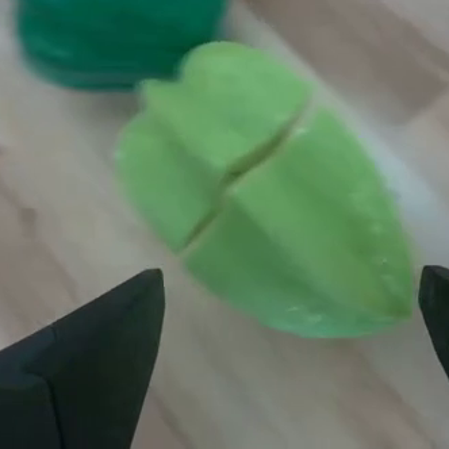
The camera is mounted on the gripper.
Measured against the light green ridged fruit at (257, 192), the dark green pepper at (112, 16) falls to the left in the image.
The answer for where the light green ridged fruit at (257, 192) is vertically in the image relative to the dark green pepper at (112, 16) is down.
